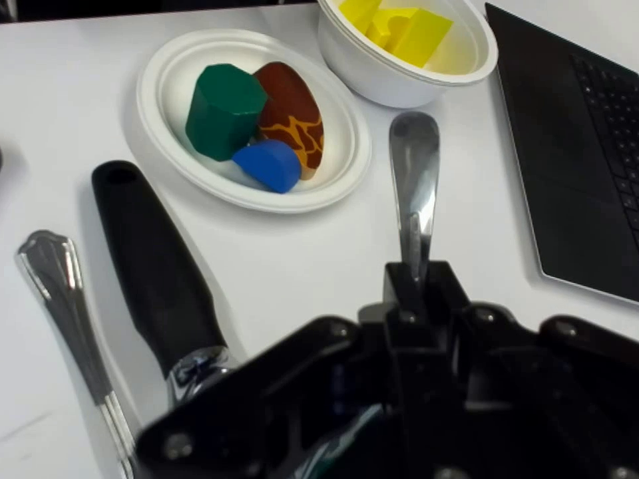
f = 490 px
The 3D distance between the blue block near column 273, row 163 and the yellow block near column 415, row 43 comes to 18.0 centimetres.
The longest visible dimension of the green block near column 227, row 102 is 5.3 centimetres.
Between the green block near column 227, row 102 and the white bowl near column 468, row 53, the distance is 22.2 centimetres.
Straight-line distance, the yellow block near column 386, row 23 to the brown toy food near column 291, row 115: 12.9 centimetres.
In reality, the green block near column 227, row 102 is 3.8 centimetres wide.
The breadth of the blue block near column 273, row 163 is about 3.6 centimetres.
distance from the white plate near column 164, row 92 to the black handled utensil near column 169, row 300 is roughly 14.6 centimetres
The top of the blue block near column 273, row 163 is 2.9 centimetres above the table.
